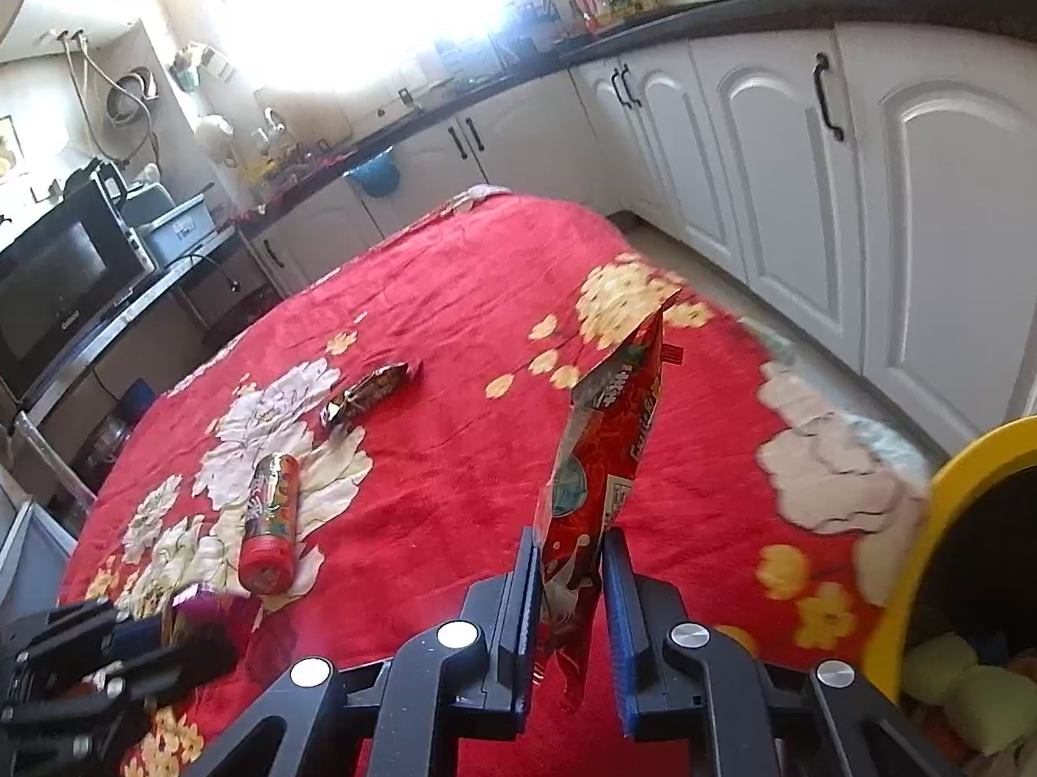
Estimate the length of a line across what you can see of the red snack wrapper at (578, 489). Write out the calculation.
Actual size ≈ 2.1 cm
Edge pixels: (548, 481), (624, 503)
Apparent size = √((624 − 548)² + (503 − 481)²) = 79 px
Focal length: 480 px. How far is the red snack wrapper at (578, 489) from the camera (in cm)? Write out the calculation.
Depth = focal length × actual size / apparent size = 480 × 2.1 / 79 = 12.8 cm
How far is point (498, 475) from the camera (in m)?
0.213
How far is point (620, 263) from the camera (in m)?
0.282
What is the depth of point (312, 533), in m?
0.228
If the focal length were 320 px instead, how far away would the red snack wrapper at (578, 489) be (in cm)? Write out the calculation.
Depth = focal length × actual size / apparent size = 320 × 2.1 / 79 = 8.5 cm
